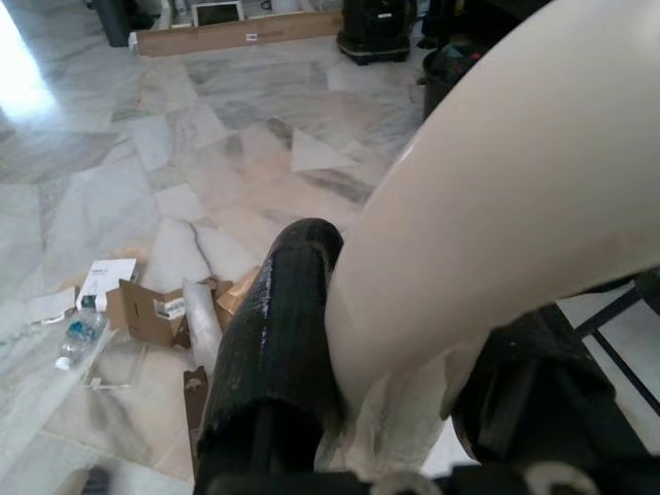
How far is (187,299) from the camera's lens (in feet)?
2.907

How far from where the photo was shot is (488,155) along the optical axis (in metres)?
0.071

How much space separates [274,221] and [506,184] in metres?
1.095

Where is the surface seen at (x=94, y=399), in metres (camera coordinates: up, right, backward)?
(-0.311, -0.463, -0.823)

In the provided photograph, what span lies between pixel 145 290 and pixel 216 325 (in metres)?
0.194

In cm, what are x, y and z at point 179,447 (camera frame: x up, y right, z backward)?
(-37.3, -27.2, -75.9)

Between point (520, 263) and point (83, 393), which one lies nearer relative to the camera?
point (520, 263)

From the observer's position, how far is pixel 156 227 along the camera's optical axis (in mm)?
1148

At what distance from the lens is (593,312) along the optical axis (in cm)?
89.8

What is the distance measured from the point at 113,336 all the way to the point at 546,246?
39.71 inches

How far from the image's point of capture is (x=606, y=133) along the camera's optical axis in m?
0.060

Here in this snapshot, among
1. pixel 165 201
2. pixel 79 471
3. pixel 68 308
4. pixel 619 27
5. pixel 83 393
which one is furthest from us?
pixel 165 201

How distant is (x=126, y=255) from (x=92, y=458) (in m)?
0.495

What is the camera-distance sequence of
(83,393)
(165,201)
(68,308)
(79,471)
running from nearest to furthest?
(79,471), (83,393), (68,308), (165,201)

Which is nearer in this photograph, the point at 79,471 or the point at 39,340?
the point at 79,471

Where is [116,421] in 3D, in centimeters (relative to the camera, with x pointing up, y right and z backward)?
(-34.1, -40.5, -79.2)

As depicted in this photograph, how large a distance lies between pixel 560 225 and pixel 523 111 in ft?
0.062

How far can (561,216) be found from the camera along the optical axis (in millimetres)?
65

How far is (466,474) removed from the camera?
6.9cm

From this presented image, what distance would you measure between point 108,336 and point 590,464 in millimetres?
1004

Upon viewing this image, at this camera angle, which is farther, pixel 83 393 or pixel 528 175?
pixel 83 393

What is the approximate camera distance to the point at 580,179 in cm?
6.2

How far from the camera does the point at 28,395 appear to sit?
2.730ft
